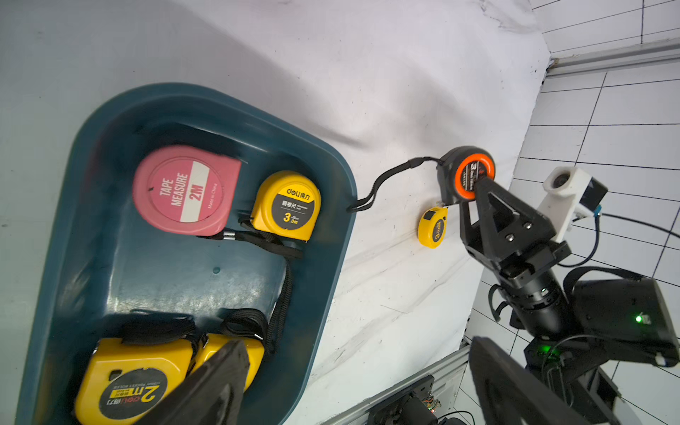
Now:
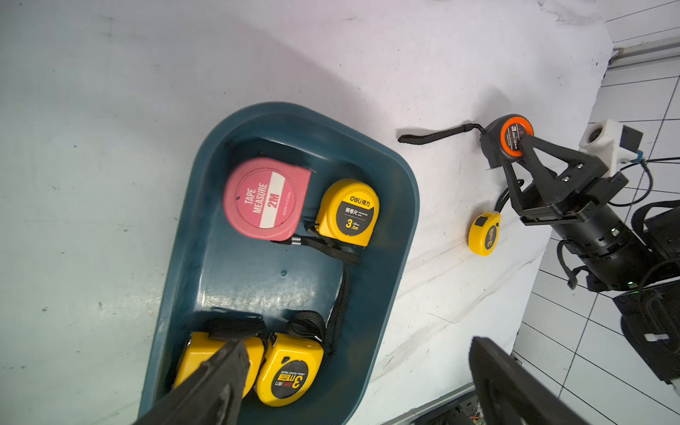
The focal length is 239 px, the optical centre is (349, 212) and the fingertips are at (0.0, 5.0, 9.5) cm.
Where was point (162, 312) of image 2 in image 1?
[40, 319]
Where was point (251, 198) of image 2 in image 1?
[168, 189]
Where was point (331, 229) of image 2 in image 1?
[267, 223]
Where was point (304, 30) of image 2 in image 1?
[232, 10]
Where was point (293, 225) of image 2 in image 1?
[222, 218]
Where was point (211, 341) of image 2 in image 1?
[125, 347]
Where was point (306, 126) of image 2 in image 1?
[231, 114]
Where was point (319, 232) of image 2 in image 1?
[254, 227]
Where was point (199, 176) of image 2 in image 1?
[81, 163]
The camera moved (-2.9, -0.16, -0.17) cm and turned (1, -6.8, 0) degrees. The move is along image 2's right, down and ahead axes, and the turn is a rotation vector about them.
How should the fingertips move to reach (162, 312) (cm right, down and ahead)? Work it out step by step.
In image 1: (40, 319)
Lens distortion: small
With the camera's turn undone = (40, 319) rotated by (-1, 6.8, 0) degrees = (104, 310)
Shift in x = 104 - 162 = -58 px
Pixels from centre = 104 - 349 = -245 px
Depth = (focal length · move right - pixels from centre · move ahead) / shift = (239 · (-2.9) - (-245) · (-0.17)) / (-58) = (-693.1 - 41.65) / (-58) = -734.75 / (-58) = 12.7 cm
Right of the camera ≈ -10.0 cm
Down from the camera ≈ 5.0 cm
Offset = (right, down, depth) - fingertips = (-10.0, 5.0, 12.7) - (0.0, 5.0, 9.5) = (-10.0, 0.0, 3.2) cm
Between the fingers? no
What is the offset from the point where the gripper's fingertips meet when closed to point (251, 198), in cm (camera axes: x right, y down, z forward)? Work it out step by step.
In image 1: (168, 189)
Lens distortion: small
With the camera's turn undone = (168, 189) rotated by (-1, 6.8, 0) degrees = (209, 195)
Shift in x = 209 - 251 = -42 px
Pixels from centre = 209 - 349 = -140 px
Depth = (focal length · move right - pixels from centre · move ahead) / shift = (239 · (-2.9) - (-140) · (-0.17)) / (-42) = (-693.1 - 23.8) / (-42) = -716.9 / (-42) = 17.1 cm
Right of the camera = (x - centre x) · depth / focal length = (251 - 349) · 17.1 / 239 = -7.0 cm
Down from the camera = (y - centre y) · depth / focal length = (198 - 212) · 17.1 / 239 = -1.0 cm
Offset = (right, down, depth) - fingertips = (-7.0, -1.0, 17.1) - (0.0, 5.0, 9.5) = (-7.0, -6.0, 7.6) cm
Between the fingers? no
